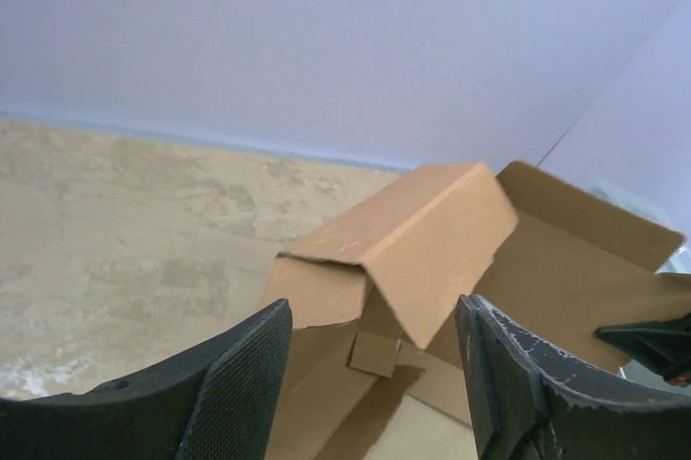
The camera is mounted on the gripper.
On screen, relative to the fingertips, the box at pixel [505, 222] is higher.
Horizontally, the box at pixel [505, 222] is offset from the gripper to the right.
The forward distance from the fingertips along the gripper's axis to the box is 15.0cm.
